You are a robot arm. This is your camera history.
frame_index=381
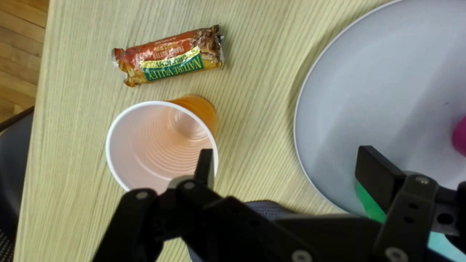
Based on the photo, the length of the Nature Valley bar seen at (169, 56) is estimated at 5 in.
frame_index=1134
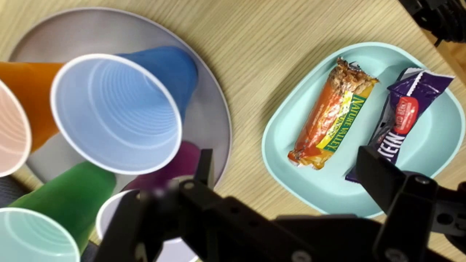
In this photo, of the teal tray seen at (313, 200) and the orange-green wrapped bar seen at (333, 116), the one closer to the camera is the orange-green wrapped bar.
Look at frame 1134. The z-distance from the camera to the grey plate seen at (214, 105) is 12 in.
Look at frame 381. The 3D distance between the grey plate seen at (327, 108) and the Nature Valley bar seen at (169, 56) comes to 7 in.
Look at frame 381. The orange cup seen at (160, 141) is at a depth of 12 in.
